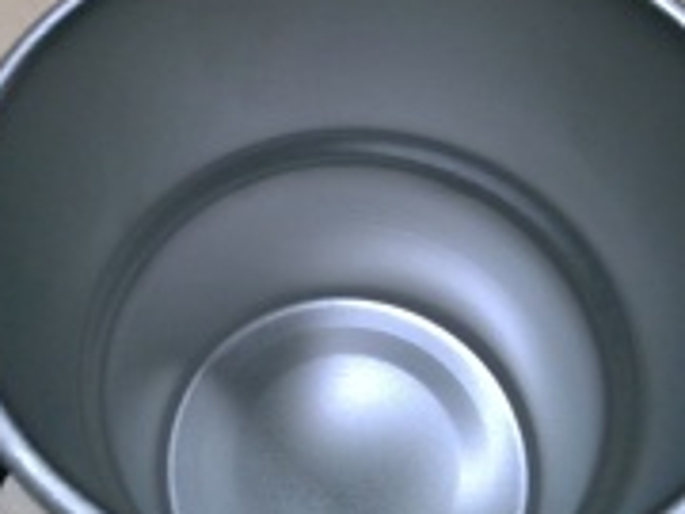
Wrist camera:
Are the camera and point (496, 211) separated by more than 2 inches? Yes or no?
yes
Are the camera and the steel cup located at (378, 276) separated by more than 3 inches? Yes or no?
yes
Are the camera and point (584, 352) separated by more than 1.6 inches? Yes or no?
yes
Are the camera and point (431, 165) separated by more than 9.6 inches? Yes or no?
no
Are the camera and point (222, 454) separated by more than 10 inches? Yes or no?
no
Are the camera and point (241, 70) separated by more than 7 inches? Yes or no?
no
